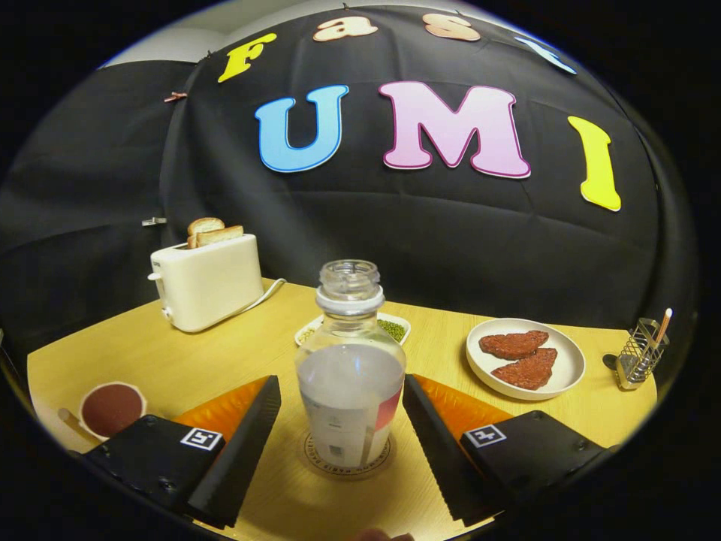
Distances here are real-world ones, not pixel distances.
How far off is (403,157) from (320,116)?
0.876ft

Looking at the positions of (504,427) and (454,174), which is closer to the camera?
(504,427)

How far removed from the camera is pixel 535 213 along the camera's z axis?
430 mm

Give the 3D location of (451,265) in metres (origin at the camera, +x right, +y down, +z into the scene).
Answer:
(0.204, -0.014, 0.530)

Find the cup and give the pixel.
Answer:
(110, 409)

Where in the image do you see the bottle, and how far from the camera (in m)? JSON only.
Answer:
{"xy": [350, 368], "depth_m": 0.105}

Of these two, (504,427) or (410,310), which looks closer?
(504,427)

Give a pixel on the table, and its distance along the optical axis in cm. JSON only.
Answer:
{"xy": [158, 361], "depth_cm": 27.1}

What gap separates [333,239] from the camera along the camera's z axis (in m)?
0.610

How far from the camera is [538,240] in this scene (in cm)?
44.3

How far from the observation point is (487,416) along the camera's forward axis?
84 millimetres

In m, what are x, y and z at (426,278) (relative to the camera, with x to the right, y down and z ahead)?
(0.154, 0.020, 0.556)

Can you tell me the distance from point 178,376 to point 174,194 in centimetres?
90.3

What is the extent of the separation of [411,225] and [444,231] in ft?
0.242

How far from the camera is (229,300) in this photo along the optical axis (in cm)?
41.9

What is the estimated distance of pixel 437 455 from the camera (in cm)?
7.3

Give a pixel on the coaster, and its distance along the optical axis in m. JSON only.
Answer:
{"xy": [312, 457], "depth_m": 0.152}

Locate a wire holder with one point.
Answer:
(641, 353)

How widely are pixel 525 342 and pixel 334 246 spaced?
1.601 ft

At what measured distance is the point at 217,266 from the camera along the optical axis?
0.383 m

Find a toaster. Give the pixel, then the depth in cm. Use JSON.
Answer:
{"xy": [207, 282], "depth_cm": 36.8}

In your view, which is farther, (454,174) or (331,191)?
(331,191)

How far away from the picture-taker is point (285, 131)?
566 mm
